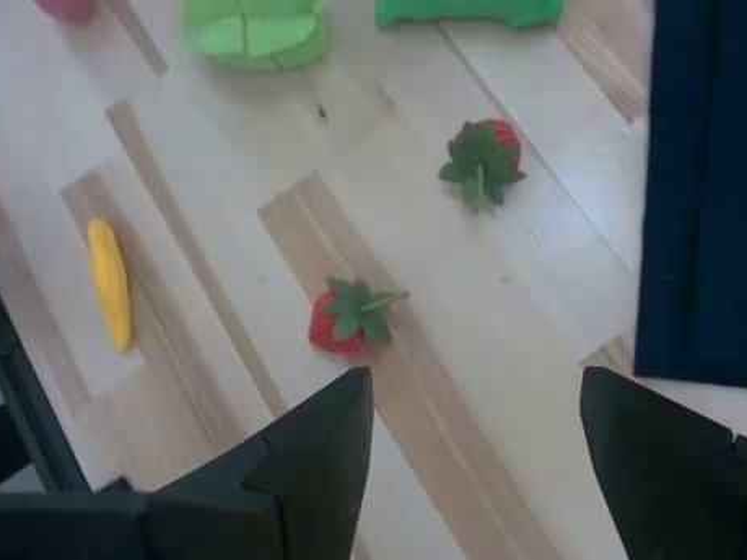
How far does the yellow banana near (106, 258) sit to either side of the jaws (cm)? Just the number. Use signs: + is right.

-17

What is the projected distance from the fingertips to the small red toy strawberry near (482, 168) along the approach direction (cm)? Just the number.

15

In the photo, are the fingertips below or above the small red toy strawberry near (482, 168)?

Below

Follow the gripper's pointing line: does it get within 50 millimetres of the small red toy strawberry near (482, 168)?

Yes

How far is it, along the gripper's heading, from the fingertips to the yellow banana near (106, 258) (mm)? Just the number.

160

